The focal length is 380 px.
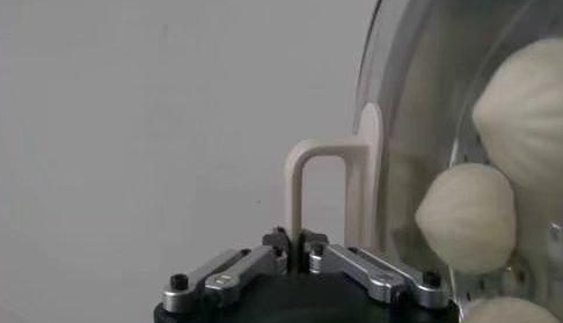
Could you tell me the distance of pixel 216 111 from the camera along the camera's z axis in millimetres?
506

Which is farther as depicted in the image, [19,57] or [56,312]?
[56,312]

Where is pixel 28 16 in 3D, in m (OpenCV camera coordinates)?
(-0.313, -0.179, 0.455)

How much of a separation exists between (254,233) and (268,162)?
0.101m

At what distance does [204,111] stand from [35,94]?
0.704ft

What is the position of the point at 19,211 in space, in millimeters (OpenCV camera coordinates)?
(-350, 66, 497)

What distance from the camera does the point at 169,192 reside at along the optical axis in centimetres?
51.6

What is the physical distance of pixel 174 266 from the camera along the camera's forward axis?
532 mm

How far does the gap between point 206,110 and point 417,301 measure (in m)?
0.401

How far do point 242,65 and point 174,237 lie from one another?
0.831ft

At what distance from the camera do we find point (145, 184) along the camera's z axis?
1.667ft

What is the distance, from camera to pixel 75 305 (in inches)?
20.78

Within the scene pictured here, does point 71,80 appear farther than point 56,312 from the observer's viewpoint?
No

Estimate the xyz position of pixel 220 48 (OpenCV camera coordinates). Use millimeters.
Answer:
(-80, -149, 494)

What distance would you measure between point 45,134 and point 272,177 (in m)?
0.302

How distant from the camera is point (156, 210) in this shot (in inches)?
20.38

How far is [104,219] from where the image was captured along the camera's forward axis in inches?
20.09

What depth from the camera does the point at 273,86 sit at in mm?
509

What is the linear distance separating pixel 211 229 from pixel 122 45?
0.270 m

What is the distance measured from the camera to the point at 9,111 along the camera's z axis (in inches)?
18.65
